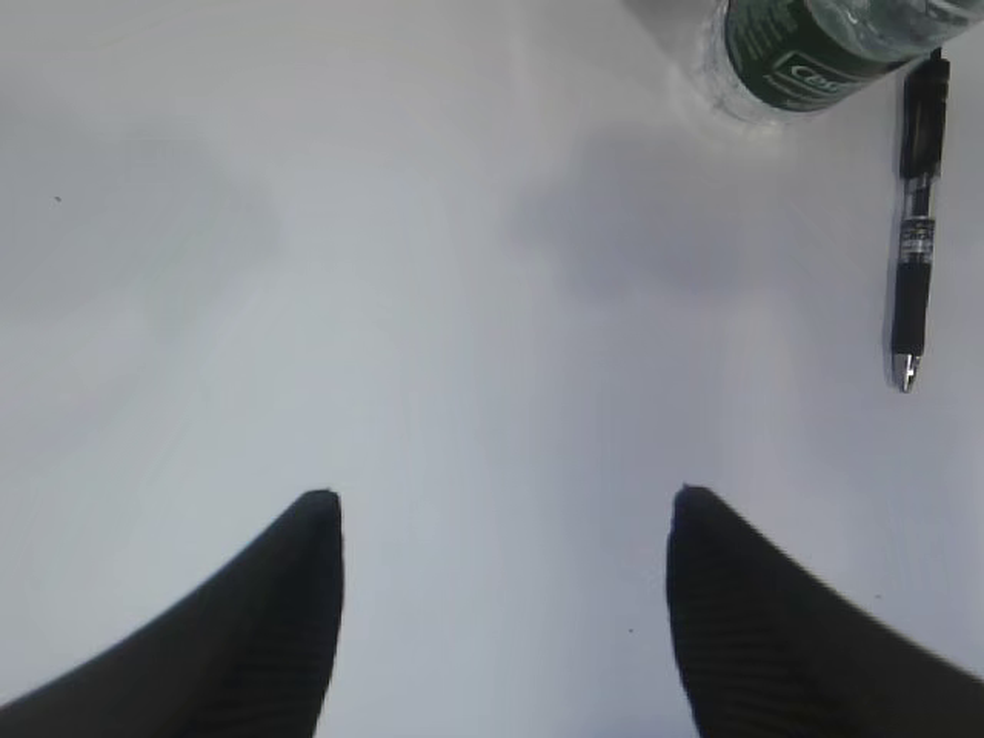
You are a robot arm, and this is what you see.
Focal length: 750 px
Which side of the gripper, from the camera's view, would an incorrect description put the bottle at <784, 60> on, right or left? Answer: Left.
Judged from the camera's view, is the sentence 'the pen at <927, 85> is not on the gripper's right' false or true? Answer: False.
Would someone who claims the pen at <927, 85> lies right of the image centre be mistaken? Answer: No.
